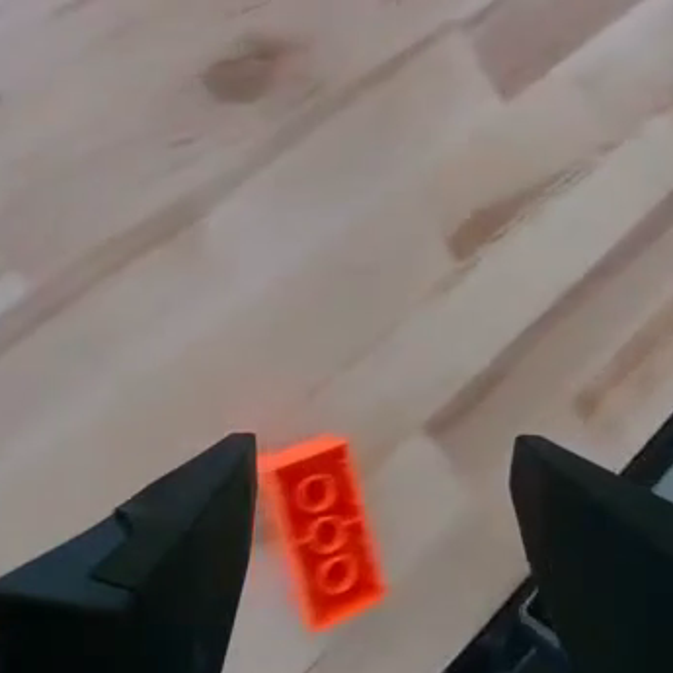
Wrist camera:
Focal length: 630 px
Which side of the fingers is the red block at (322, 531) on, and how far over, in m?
That's 0.016 meters to the left.
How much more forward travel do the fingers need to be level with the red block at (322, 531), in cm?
Still 9.6 centimeters.
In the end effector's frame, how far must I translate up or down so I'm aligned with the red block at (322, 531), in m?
You'd move 0.081 meters down.
